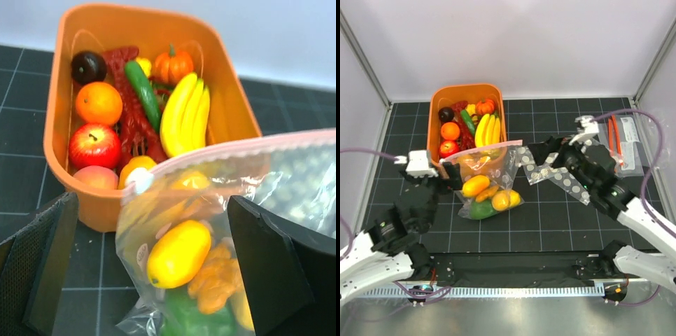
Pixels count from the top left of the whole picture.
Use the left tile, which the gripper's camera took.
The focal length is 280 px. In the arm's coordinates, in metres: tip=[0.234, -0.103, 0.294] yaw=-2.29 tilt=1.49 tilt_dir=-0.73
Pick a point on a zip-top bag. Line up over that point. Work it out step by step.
Zip-top bag: at (299, 175)
Spot straight below the gripper: (119, 299)
Error right in the picture ≈ 0.147 m
Error up in the picture ≈ 0.072 m
Picture right, in the arm's axes = (cos(yaw), sin(yaw)) = (cos(-2.29), sin(-2.29)) = (-0.659, -0.752)
Picture up, in the arm's axes = (-sin(yaw), cos(yaw)) = (0.752, -0.659)
Move = error right * picture right + error up * picture up = 0.147 * (-0.659, -0.752) + 0.072 * (0.752, -0.659) = (-0.043, -0.158) m
New position = tip + move = (0.234, -0.103) + (-0.043, -0.158) = (0.191, -0.261) m
Length of the move = sqrt((-0.043)^2 + (-0.158)^2) = 0.164 m
Lined up before moving (within 0.02 m)? 0.164 >= 0.02, so no
